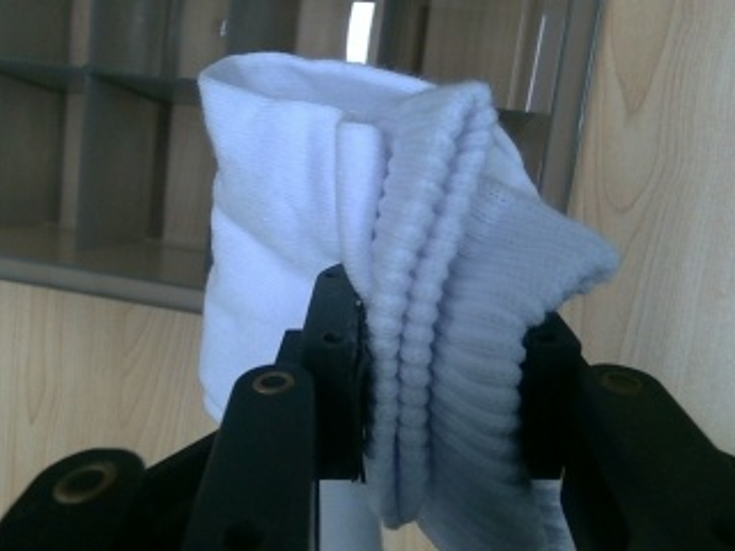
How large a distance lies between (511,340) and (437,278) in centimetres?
1.6

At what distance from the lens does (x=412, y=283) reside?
0.284 ft

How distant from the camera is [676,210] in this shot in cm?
21.5

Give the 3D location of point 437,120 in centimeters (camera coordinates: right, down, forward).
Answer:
(1.2, -2.7, 8.7)

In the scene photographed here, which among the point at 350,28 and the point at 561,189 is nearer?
the point at 561,189

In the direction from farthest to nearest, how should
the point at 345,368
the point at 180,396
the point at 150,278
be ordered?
the point at 180,396, the point at 150,278, the point at 345,368

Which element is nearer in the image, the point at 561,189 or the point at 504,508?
the point at 504,508

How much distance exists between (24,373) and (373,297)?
26.9cm

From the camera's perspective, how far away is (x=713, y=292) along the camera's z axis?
217 mm

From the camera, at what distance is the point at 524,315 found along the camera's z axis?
81 mm

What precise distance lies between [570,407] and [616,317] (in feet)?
0.567

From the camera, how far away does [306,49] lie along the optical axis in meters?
0.232

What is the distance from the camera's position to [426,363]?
8.4 cm

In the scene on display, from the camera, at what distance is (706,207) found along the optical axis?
213 mm

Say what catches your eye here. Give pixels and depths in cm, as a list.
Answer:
- white sock (398, 288): 8.6 cm
- dividers (99, 138): 21.1 cm

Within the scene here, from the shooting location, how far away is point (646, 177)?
0.707 ft

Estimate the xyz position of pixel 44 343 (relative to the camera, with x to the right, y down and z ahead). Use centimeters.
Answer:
(-17.6, 3.7, 26.8)
